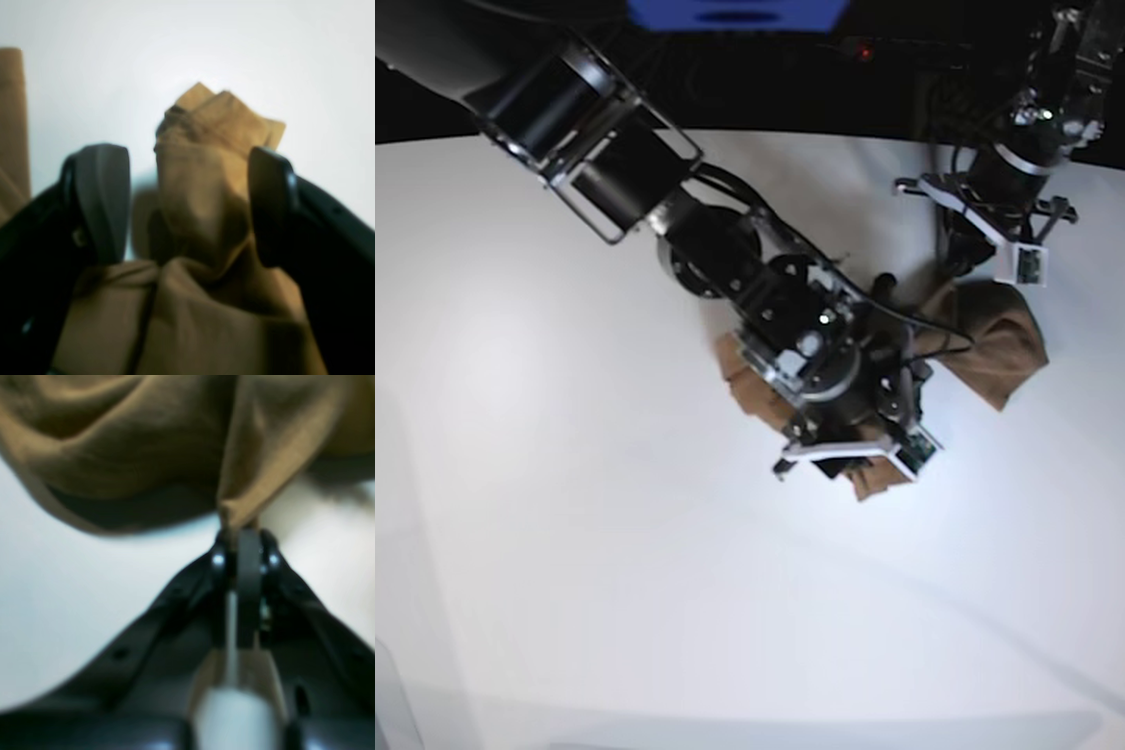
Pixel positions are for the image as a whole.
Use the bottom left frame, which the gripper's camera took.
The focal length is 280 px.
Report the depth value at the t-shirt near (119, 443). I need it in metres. That's 0.126 m.
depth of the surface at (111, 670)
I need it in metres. 0.060 m from the camera.
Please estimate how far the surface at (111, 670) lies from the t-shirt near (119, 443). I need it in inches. ~3.9 in
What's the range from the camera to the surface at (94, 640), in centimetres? About 13.1 cm.
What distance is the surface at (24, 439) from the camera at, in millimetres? I'd say 145 mm.
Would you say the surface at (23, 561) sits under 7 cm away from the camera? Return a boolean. False
